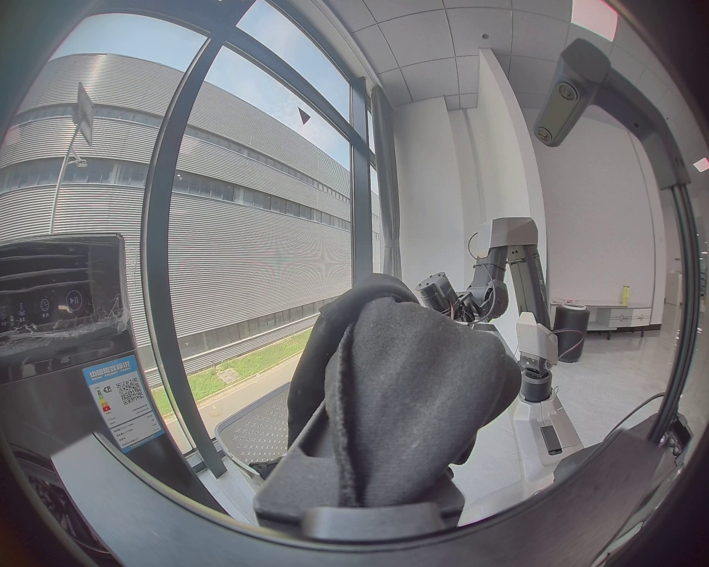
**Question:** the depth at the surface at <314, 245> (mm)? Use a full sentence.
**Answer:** The estimated depth of the surface at <314, 245> from the camera is 1157 millimetres.

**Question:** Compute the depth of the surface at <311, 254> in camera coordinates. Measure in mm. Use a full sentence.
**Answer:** Relative to the camera, the surface at <311, 254> sits at a depth of 1134 millimetres.

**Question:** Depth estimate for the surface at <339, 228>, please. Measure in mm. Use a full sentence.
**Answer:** Relative to the camera, the surface at <339, 228> sits at a depth of 1383 millimetres.

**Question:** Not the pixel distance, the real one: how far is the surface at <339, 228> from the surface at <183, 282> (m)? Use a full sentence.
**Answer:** The 3D distance between the surface at <339, 228> and the surface at <183, 282> comes to 1.055 metres.

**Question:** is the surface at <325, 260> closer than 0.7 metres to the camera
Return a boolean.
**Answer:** False

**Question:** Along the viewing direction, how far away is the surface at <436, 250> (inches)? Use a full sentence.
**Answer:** Measured from the camera, the surface at <436, 250> is 75.7 inches away.

